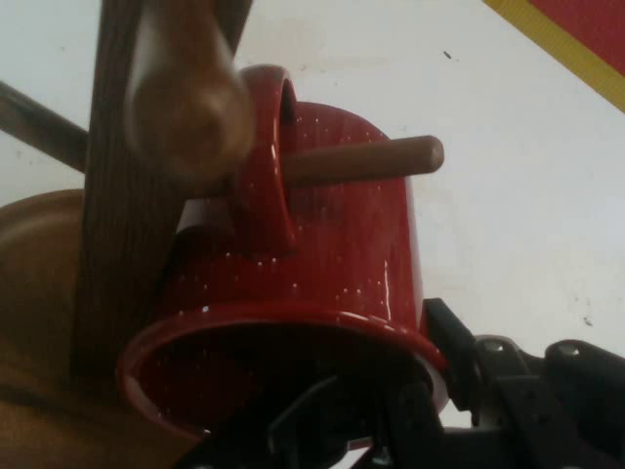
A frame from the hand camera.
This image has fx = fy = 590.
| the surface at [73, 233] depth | 0.260 m. |
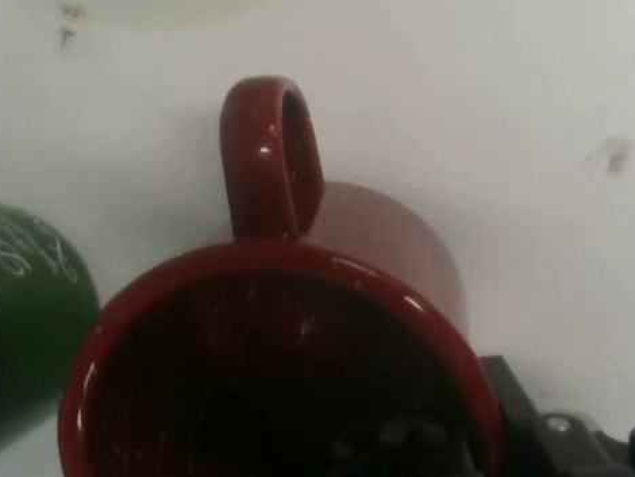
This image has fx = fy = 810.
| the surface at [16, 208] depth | 0.273 m. |
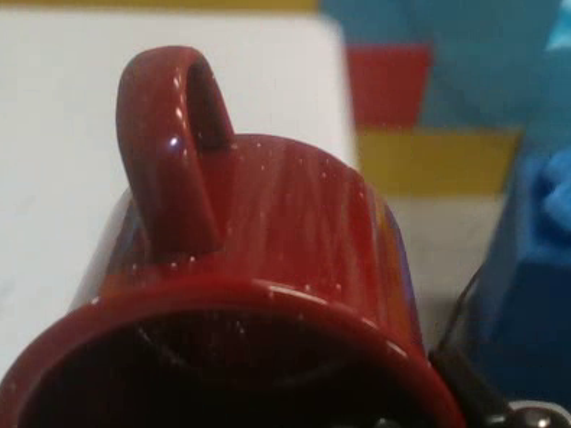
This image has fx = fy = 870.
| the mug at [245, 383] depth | 0.218 m. |
